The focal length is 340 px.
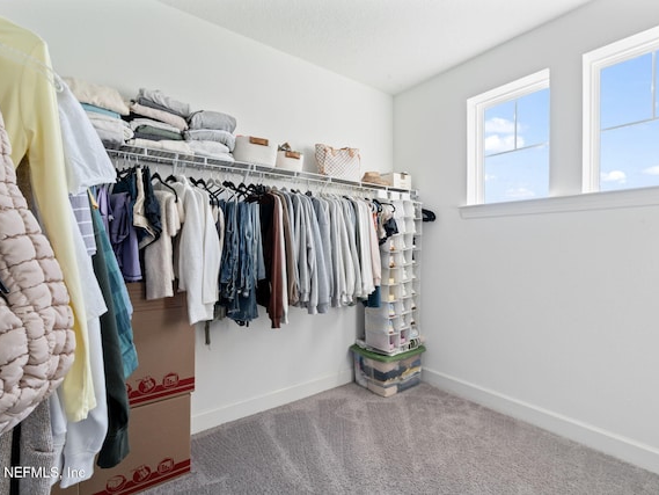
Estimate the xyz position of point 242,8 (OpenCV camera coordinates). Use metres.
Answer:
(-0.53, -1.47, 2.10)

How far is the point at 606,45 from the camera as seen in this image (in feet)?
6.54

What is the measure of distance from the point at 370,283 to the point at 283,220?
2.60 feet

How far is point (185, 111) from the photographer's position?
197cm

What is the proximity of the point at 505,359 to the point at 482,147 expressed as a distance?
162 centimetres

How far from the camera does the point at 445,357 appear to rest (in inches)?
111

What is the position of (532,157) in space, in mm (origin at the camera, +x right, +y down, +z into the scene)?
(1440, -642, 2443)

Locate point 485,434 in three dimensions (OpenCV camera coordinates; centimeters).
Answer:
(97, 115, 212)

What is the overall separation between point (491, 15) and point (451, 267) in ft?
5.69

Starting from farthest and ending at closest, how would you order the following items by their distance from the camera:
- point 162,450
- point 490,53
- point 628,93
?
point 490,53, point 628,93, point 162,450

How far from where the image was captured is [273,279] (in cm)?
199

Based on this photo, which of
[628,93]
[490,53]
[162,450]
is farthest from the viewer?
[490,53]

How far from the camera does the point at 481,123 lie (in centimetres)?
275

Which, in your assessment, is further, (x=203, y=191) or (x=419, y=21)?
(x=419, y=21)

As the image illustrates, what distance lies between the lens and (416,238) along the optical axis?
9.88 feet

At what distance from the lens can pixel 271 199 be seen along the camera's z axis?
81.6 inches

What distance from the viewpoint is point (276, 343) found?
99.5 inches

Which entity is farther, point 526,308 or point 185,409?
point 526,308

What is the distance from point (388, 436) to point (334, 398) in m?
0.63

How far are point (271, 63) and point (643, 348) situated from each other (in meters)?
2.93

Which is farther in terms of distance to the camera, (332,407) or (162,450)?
(332,407)

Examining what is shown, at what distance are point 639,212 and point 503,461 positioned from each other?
1543 mm

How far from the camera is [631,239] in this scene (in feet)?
6.26
